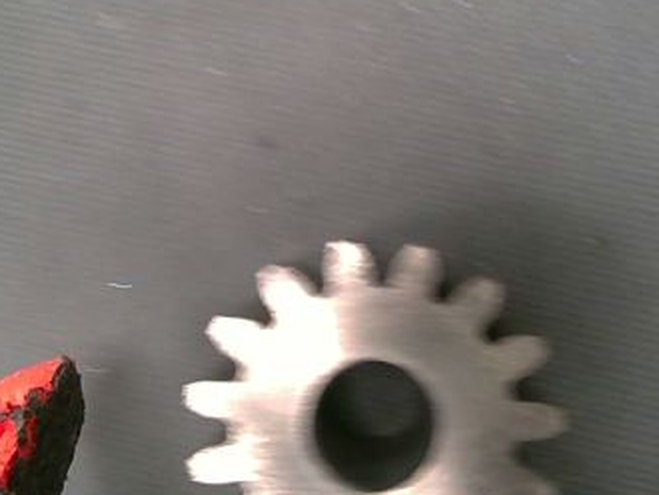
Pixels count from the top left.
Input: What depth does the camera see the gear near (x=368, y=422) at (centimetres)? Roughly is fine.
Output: It's about 11 centimetres away.
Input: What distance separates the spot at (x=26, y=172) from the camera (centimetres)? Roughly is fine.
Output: About 11 centimetres.
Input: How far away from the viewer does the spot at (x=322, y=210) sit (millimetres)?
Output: About 110 millimetres.
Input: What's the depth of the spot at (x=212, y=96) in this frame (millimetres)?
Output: Approximately 110 millimetres.
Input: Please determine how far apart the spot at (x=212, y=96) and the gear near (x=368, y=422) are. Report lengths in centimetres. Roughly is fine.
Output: The distance is about 5 centimetres.
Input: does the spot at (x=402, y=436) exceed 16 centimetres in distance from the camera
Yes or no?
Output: No
